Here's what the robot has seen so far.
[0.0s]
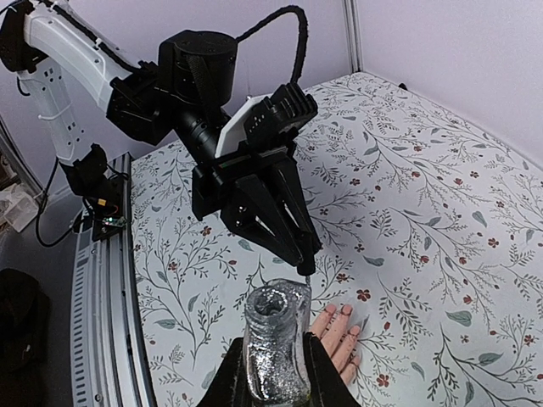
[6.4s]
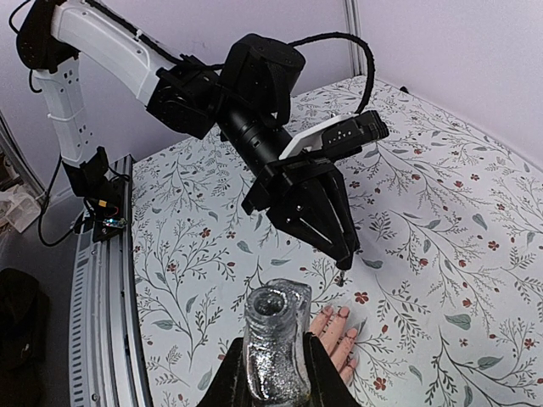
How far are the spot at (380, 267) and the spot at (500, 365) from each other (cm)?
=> The distance separating the spot at (380, 267) and the spot at (500, 365) is roughly 19.2 cm.
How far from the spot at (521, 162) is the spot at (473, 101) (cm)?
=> distance from the spot at (473, 101) to the spot at (521, 162) is roughly 17.8 cm
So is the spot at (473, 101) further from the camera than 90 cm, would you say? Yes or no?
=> No
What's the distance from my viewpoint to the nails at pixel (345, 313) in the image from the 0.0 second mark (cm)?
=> The distance between the lens and the nails at pixel (345, 313) in the image from the 0.0 second mark is 27.5 cm.
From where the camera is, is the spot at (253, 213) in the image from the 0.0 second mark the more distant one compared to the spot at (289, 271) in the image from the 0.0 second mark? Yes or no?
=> No
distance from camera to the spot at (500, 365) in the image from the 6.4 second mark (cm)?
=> The distance between the lens and the spot at (500, 365) in the image from the 6.4 second mark is 20.4 cm.
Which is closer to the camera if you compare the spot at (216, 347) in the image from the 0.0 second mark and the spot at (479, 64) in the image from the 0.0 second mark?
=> Depth-wise, of the spot at (216, 347) in the image from the 0.0 second mark and the spot at (479, 64) in the image from the 0.0 second mark, the nearer is the spot at (216, 347) in the image from the 0.0 second mark.
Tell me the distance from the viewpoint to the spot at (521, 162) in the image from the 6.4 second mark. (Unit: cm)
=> The spot at (521, 162) in the image from the 6.4 second mark lies at roughly 39.4 cm from the camera.
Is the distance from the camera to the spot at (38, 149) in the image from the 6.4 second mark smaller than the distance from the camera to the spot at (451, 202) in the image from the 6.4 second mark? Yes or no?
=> No
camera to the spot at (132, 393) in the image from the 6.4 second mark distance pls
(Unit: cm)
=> Seen from the camera, the spot at (132, 393) in the image from the 6.4 second mark lies at a depth of 26.9 cm.
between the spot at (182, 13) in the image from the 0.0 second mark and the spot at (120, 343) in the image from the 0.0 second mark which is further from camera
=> Measured from the camera, the farther of the spot at (182, 13) in the image from the 0.0 second mark and the spot at (120, 343) in the image from the 0.0 second mark is the spot at (182, 13) in the image from the 0.0 second mark.
